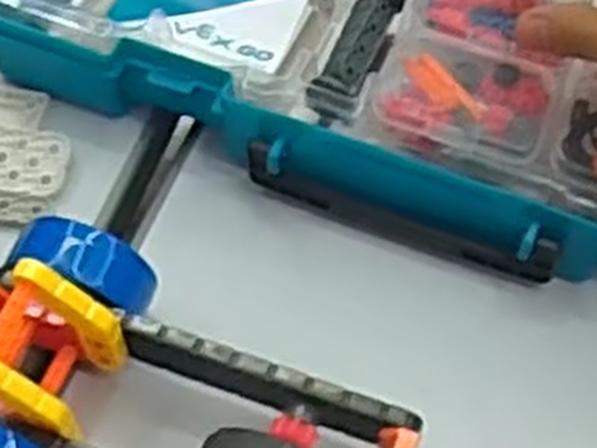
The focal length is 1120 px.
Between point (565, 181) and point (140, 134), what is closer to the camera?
point (565, 181)

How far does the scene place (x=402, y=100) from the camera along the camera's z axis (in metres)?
0.420

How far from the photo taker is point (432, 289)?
1.360 ft

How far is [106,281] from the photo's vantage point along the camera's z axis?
1.245 ft

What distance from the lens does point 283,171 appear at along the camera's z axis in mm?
420

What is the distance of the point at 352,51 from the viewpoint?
0.424 meters

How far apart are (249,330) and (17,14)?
15.2 centimetres

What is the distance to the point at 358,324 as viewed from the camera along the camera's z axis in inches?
16.14

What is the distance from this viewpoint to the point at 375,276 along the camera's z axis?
0.420 meters

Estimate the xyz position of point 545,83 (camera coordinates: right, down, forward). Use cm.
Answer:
(9.4, -5.3, 42.1)

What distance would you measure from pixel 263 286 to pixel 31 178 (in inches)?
3.89

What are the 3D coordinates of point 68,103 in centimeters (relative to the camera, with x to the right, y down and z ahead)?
(-9.2, -4.9, 45.7)

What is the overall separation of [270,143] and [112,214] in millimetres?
68

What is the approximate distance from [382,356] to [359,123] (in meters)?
0.087

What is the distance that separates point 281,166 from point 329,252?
3.8cm

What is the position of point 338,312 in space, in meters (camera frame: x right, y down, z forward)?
(0.015, 0.032, 0.413)

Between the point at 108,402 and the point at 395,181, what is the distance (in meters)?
0.128

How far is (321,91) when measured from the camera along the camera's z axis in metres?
0.420

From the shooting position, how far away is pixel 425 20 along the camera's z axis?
1.435 ft

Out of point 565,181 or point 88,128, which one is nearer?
point 565,181
